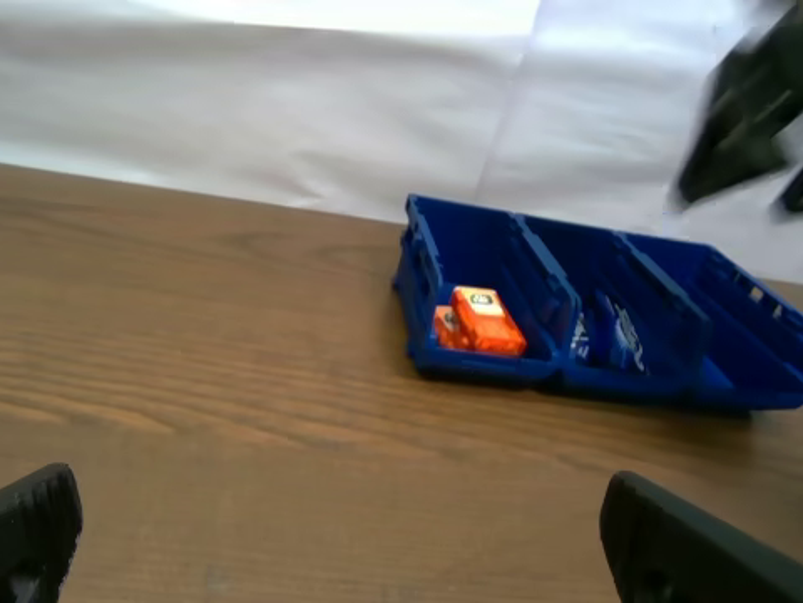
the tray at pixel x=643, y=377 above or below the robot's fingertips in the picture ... above
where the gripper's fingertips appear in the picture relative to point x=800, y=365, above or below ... below
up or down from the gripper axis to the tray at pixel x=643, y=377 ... down
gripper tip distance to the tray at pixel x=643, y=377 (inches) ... 14.5
